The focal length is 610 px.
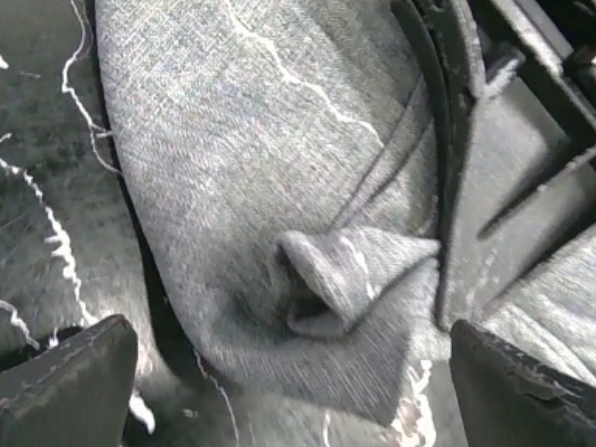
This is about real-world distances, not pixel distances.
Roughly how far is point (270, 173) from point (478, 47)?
75 millimetres

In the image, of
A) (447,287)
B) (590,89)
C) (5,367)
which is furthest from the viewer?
(447,287)

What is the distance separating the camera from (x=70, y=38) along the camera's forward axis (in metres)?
0.186

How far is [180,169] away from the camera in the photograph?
0.187 m

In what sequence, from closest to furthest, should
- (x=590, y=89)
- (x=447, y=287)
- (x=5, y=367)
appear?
(x=5, y=367) < (x=590, y=89) < (x=447, y=287)

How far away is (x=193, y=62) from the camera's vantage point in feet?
0.643

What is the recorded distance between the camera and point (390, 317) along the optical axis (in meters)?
0.162

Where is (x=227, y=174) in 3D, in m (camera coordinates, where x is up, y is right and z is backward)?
(0.015, -0.022, -0.193)

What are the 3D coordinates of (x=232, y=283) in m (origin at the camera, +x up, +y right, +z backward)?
(-0.018, -0.020, -0.185)

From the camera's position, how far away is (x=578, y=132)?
7.56 inches

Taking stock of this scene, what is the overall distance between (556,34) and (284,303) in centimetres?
11.5

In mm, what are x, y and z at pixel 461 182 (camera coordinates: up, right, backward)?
(13, 53, -196)

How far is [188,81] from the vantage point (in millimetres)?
195

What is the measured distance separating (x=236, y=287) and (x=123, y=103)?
0.065m

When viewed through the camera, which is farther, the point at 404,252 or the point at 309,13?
the point at 309,13

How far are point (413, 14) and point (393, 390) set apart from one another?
4.85 inches

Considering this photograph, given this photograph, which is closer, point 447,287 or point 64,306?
point 64,306

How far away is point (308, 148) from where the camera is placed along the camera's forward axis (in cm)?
20.7

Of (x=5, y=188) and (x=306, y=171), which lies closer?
(x=5, y=188)

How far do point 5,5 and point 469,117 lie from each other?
0.467 feet

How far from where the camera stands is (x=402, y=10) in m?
0.208

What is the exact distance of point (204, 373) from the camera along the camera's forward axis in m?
0.184
